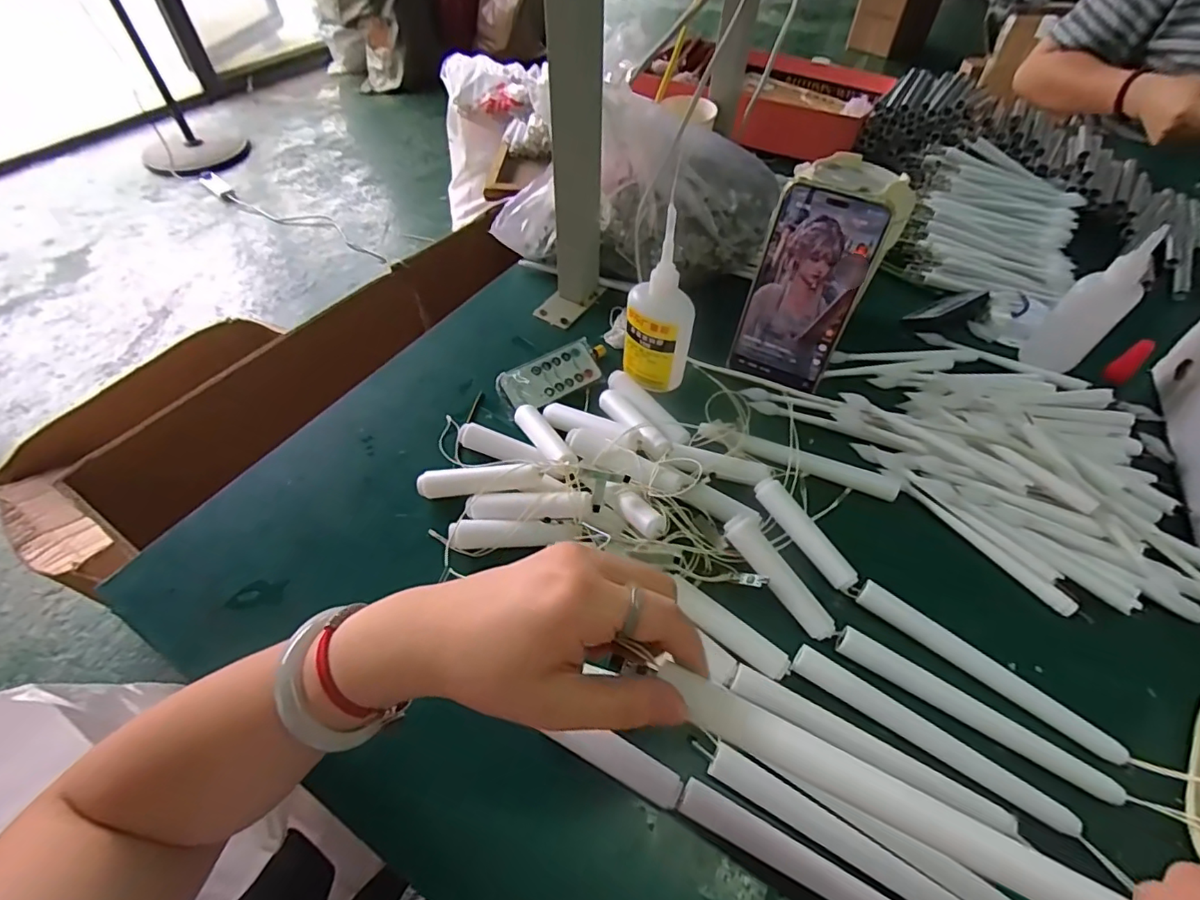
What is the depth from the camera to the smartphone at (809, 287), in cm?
43.3
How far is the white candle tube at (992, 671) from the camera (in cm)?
33.4
